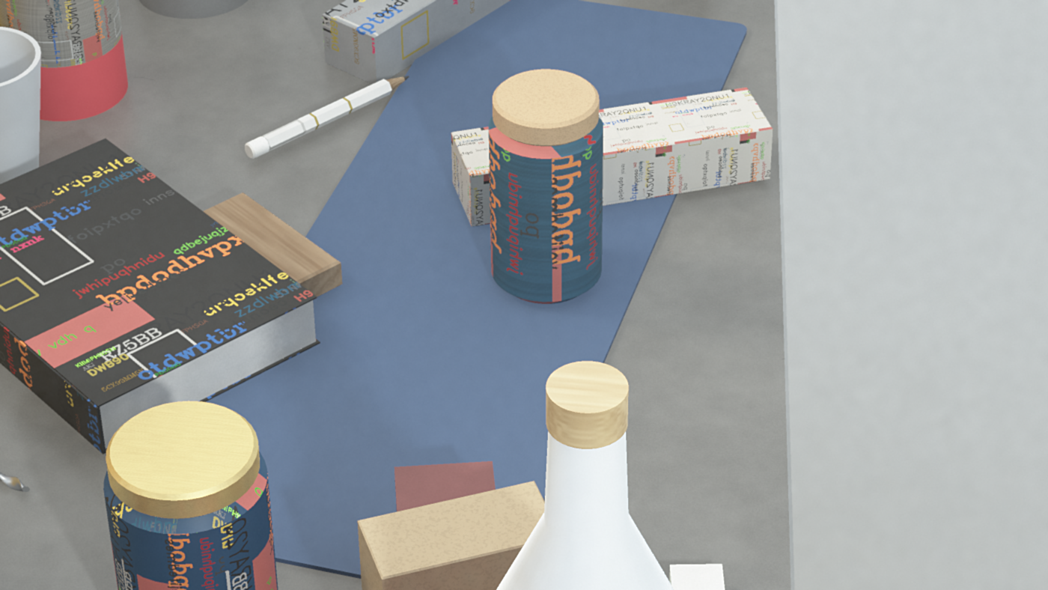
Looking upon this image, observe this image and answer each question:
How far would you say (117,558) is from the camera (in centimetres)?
121.8

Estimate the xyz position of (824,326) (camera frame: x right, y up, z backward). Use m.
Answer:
(0.343, -0.035, -2.940)

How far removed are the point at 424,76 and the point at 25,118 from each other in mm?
265

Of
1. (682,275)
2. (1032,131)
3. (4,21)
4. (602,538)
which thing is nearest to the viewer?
(602,538)

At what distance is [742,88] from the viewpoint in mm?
1578

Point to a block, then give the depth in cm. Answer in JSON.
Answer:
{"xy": [278, 243], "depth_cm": 148.7}

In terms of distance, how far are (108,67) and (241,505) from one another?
0.510 metres

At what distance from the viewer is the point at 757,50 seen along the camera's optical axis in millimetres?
1690

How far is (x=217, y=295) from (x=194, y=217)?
0.254 feet

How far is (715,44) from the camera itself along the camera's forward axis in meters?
1.691

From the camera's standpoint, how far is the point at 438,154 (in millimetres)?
1591

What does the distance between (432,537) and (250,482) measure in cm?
9.1

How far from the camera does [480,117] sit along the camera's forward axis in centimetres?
162.4

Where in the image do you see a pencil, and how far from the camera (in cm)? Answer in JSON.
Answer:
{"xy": [322, 117], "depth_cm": 161.1}

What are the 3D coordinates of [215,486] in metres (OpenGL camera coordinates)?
(-0.141, -0.088, -1.180)

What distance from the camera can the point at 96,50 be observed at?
161.0 centimetres

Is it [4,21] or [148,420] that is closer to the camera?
[148,420]

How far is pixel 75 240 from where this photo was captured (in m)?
1.466

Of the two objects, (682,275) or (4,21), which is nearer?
(682,275)
